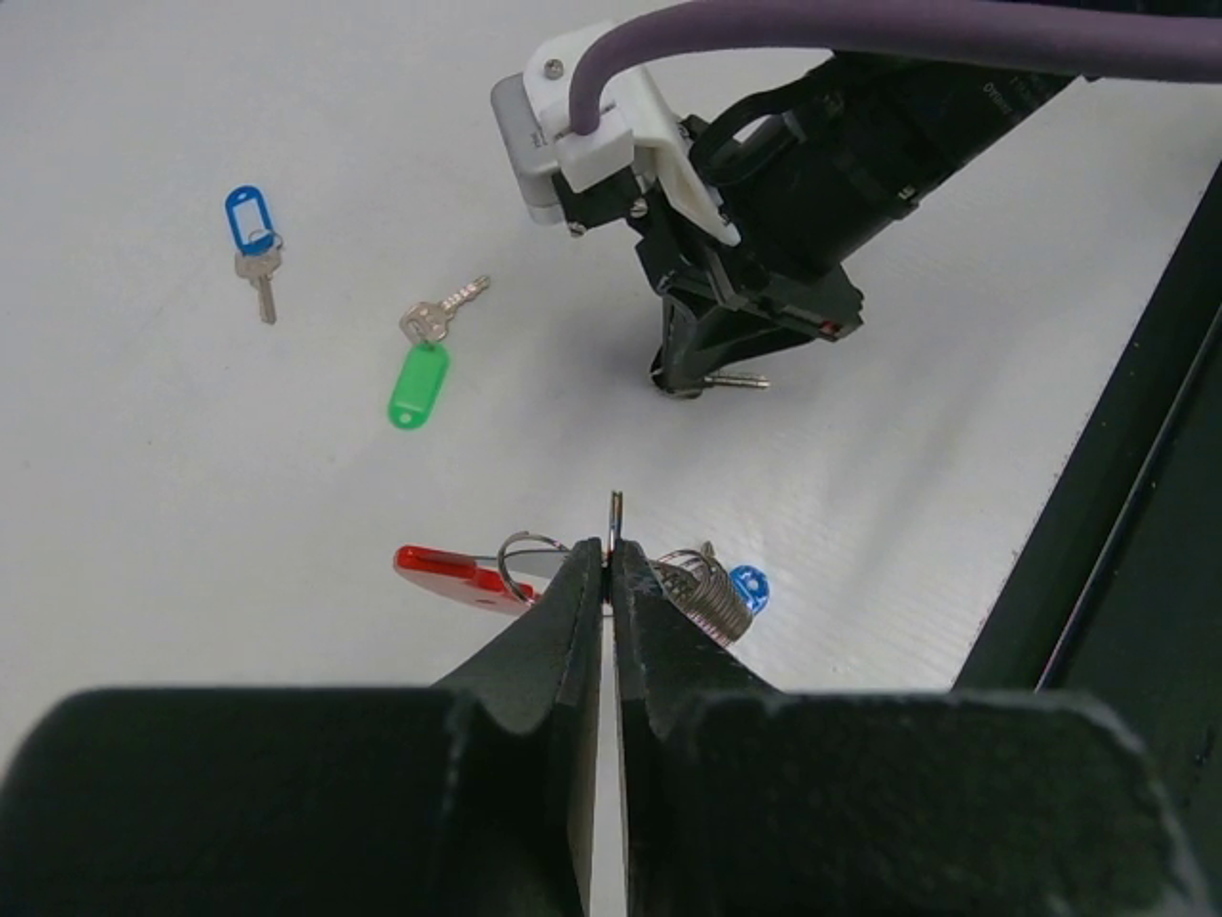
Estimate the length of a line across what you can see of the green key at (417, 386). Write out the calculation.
True size ≈ 4.7 cm
Edges: (401, 428), (434, 345)
Size in the image = √((434 - 401)² + (428 - 345)²) = 89 px
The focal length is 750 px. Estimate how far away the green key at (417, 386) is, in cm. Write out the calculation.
Depth = focal length · true size / size in the image = 750 · 4.7 / 89 = 39.6 cm
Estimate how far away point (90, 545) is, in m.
0.368
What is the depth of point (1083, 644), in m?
0.328
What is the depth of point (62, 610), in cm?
35.9
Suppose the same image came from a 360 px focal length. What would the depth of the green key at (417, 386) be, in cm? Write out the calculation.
Depth = focal length · true size / size in the image = 360 · 4.7 / 89 = 19.0 cm
